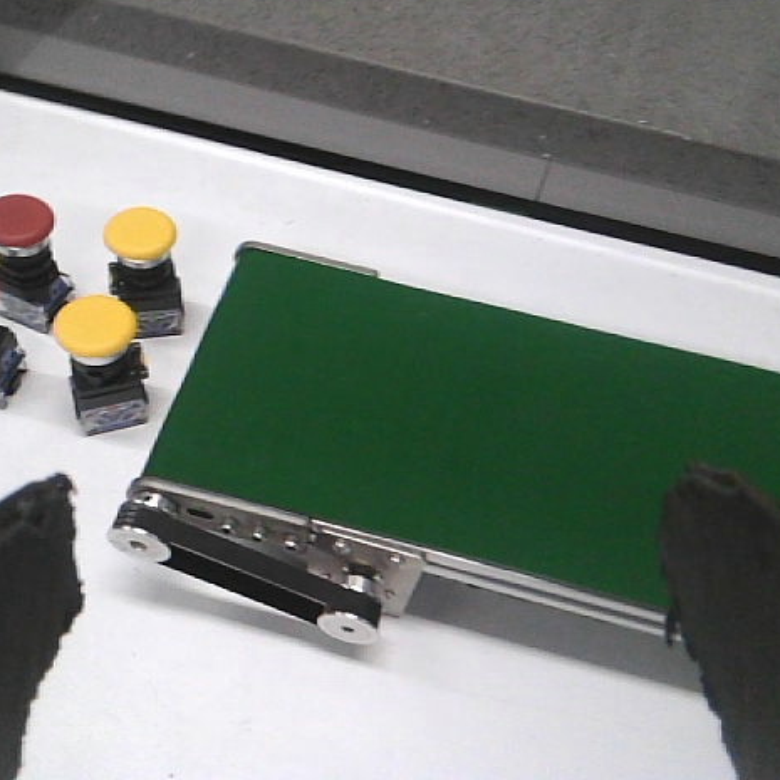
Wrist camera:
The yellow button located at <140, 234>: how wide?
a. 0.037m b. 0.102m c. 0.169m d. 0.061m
a
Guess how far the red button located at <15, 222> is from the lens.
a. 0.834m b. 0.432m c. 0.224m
b
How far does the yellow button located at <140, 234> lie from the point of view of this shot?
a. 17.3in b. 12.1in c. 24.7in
a
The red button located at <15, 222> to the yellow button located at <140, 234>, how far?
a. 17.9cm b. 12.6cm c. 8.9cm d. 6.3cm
d
